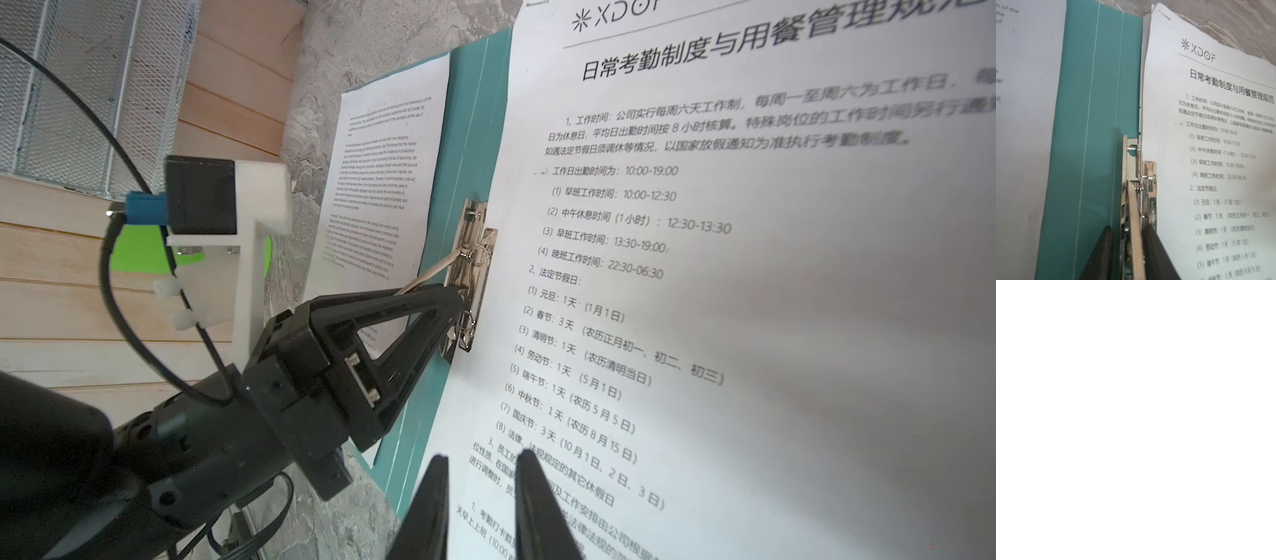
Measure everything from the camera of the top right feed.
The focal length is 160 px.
For the TCP to aim directly at the limp printed files seen at (1235, 170), the required in-plane correction is four inches to the right and zero inches up.
For pointing at the smooth teal folder seen at (1102, 97), the required shift in the wrist image is up.
Looking down the gripper's axis, the fingertips are behind the smooth teal folder seen at (1102, 97) by two inches.
For the fingertips to be even with the limp printed files seen at (1235, 170), the arm must advance two inches.
Relative to my fingers, the smooth teal folder seen at (1102, 97) is on my left.
